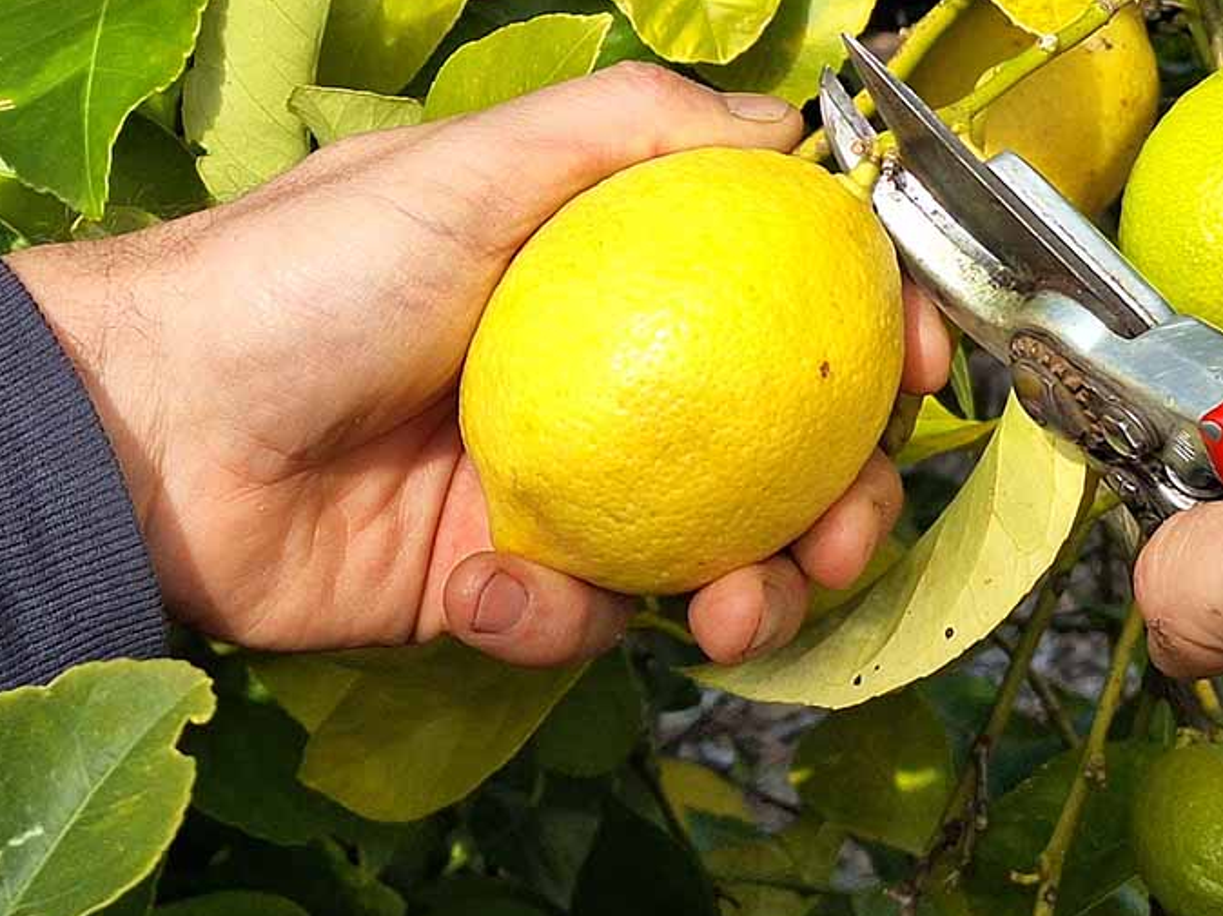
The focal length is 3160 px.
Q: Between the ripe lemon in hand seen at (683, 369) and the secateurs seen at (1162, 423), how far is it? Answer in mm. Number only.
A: 92
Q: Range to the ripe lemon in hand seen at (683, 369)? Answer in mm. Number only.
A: 586
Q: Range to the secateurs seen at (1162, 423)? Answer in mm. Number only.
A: 600
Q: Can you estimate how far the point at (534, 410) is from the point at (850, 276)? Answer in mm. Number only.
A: 66
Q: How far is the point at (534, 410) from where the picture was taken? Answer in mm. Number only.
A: 597
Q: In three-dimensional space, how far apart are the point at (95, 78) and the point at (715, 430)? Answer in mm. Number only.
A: 137
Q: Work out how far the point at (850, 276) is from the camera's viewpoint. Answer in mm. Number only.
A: 610
